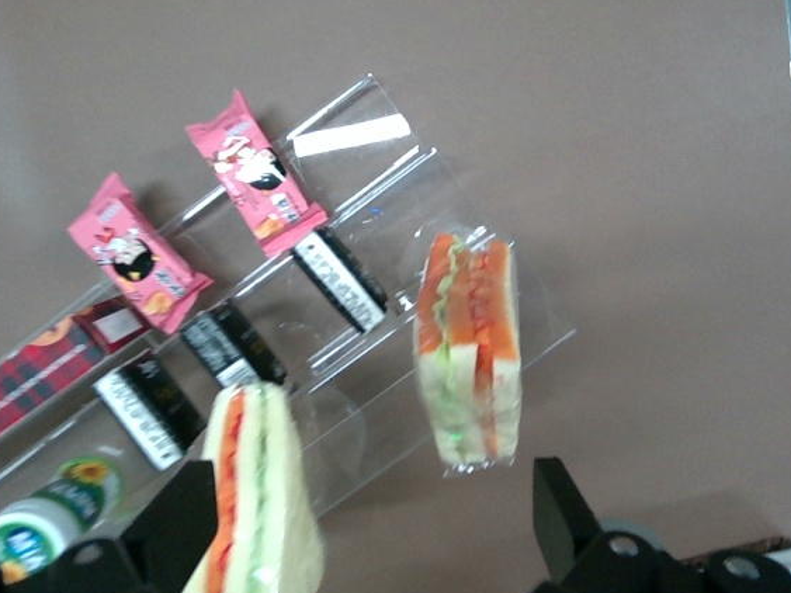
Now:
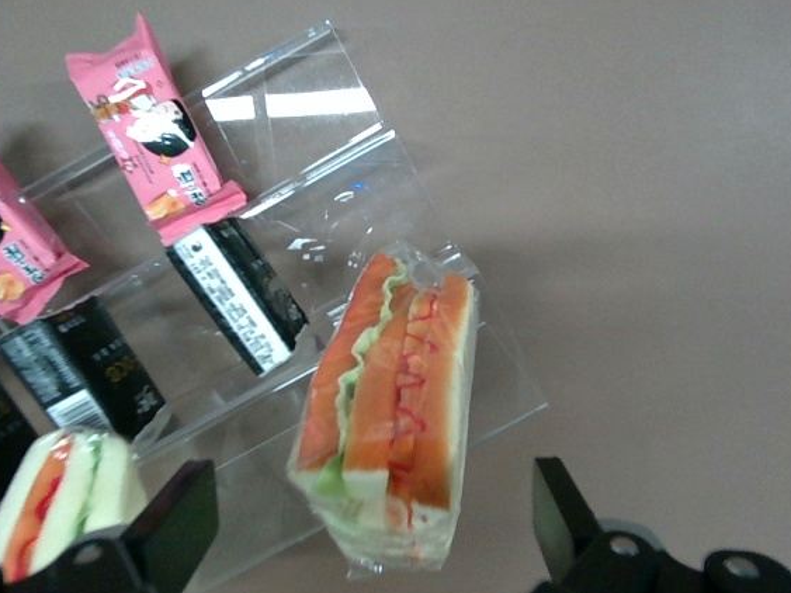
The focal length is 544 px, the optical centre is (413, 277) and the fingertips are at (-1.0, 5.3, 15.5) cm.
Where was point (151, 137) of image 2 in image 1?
[254, 177]
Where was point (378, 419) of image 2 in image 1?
[464, 322]
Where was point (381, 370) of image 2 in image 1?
[458, 299]
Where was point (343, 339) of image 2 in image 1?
[429, 286]
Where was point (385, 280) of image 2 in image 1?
[449, 249]
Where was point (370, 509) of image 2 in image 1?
[465, 378]
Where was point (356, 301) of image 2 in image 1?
[432, 264]
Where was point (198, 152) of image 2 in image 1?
[289, 184]
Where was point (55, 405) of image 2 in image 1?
[222, 372]
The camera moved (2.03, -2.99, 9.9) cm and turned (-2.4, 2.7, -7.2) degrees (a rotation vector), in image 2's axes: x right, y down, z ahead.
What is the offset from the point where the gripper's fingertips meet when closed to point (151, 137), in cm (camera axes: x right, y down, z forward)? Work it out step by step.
Same point in image 1: (254, 177)
Lens distortion: small
With the camera's turn undone = (254, 177) rotated by (2.4, -2.7, 7.2) degrees = (240, 130)
Parallax in x = 240 − 151 = 89 px
Pixels from centre = 240 − 413 = -173 px
Depth = (focal length × move right − pixels from centre × move ahead) ÷ parallax = (544 × 2.03 − (-173) × 9.9) ÷ 89 = (1104.32 − (-1712.7)) ÷ 89 = 2817.02 ÷ 89 = 31.7 cm
Right of the camera ≈ -15.4 cm
Down from the camera ≈ -8.3 cm
From the fingertips = (right, down, depth) − fingertips = (-15.4, -8.3, 31.7) − (-1.0, 5.3, 15.5) = (-14.4, -13.6, 16.2) cm
If I closed now, would that point be between the fingertips? no
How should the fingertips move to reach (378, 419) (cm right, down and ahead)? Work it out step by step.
Same point in image 1: (464, 322)
Lens distortion: small
With the camera's turn undone = (464, 322) rotated by (2.4, -2.7, 7.2) degrees = (434, 303)
Parallax in y = 303 − 419 = -116 px
Pixels from centre = 303 − 277 = 26 px
Depth = (focal length × move down − pixels from centre × move ahead) ÷ parallax = (544 × (-2.99) − 26 × 9.9) ÷ (-116) = (-1626.56 − 257.4) ÷ (-116) = -1883.96 ÷ (-116) = 16.2 cm
Right of the camera = (x − centre x) × depth ÷ focal length = (378 − 413) × 16.2 ÷ 544 = -1.0 cm
Down from the camera = (y − centre y) × depth ÷ focal length = (419 − 277) × 16.2 ÷ 544 = 4.2 cm
From the fingertips = (right, down, depth) − fingertips = (-1.0, 4.2, 16.2) − (-1.0, 5.3, 15.5) = (0.0, -1.1, 0.7) cm
If I closed now, would that point be between the fingertips? maybe
